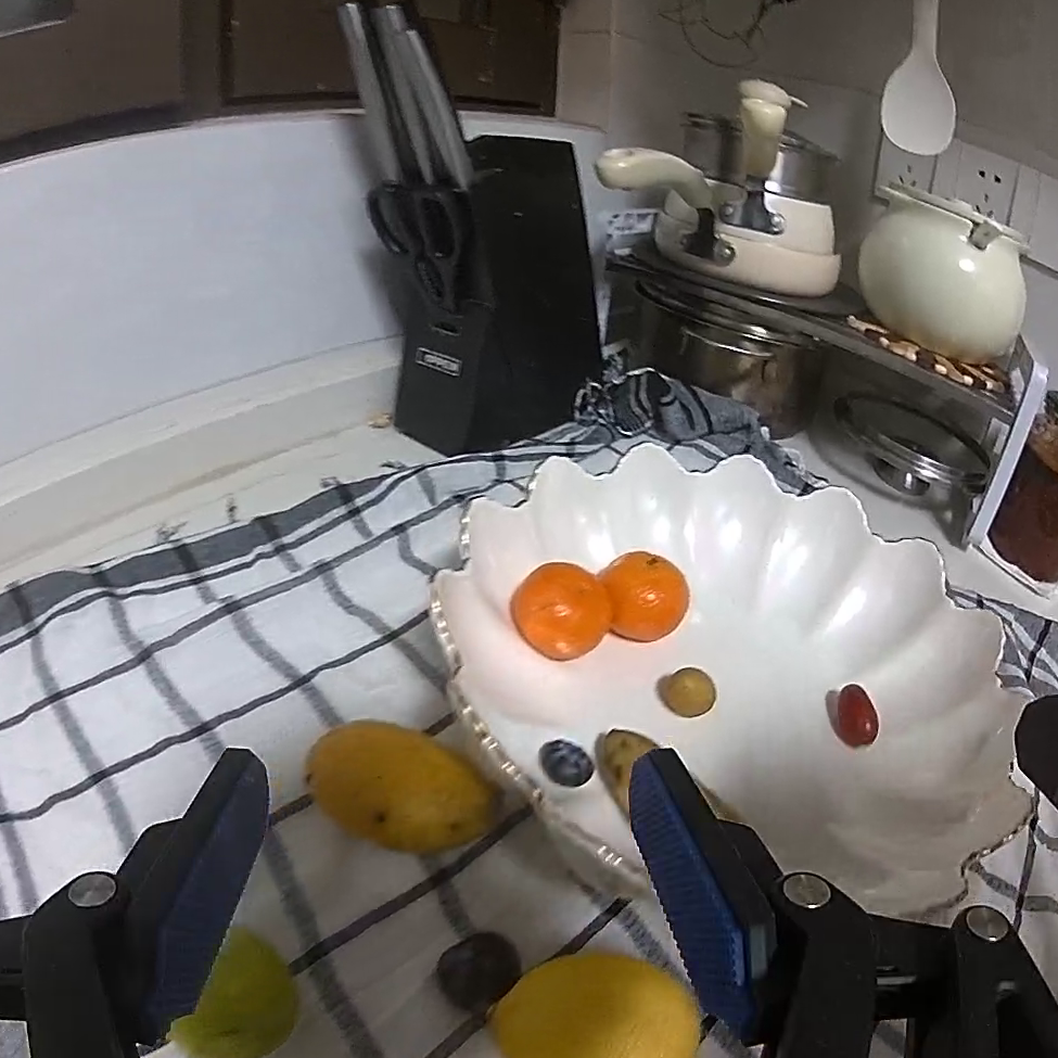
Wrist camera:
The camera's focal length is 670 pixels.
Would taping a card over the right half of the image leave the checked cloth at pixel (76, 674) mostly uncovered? yes
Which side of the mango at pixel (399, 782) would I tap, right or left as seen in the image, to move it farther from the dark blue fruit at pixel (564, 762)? right
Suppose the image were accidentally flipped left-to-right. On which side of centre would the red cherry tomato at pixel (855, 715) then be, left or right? left
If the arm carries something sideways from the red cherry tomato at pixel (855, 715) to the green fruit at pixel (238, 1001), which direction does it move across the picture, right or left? left
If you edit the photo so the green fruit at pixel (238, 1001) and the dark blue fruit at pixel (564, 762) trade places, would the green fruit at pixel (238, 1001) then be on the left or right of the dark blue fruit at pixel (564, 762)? right
